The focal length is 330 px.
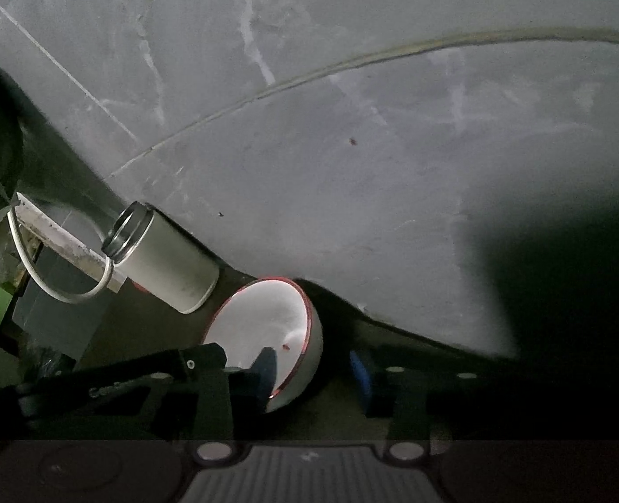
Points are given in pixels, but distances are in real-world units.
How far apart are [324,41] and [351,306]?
0.155 metres

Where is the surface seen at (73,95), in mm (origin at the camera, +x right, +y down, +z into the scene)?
(-127, -87, 127)

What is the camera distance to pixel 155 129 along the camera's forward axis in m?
0.118

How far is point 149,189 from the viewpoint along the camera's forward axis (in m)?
0.215

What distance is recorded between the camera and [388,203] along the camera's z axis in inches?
3.20

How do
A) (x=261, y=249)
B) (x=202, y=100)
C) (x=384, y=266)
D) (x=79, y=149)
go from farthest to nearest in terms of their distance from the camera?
(x=79, y=149) > (x=261, y=249) > (x=384, y=266) > (x=202, y=100)

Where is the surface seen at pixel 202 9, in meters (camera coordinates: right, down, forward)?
(-0.022, -0.051, 0.051)

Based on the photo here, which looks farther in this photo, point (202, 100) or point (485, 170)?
point (202, 100)

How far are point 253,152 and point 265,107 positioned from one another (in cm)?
2.4

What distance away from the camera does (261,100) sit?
7.2 cm

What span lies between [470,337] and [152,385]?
121 millimetres

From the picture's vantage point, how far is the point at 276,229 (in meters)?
0.145

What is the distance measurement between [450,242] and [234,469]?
0.072m

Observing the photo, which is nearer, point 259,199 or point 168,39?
point 168,39

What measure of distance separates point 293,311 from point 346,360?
4.1 centimetres

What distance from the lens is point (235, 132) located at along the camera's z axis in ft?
0.299

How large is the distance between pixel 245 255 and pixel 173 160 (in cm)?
10.1

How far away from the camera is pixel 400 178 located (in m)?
0.070

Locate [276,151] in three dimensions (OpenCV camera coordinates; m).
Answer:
(-0.009, -0.028, 0.089)

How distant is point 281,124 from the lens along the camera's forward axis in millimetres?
77

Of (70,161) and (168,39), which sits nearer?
(168,39)

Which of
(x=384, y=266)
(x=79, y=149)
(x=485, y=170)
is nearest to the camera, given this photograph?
(x=485, y=170)

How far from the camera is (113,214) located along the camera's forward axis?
561mm
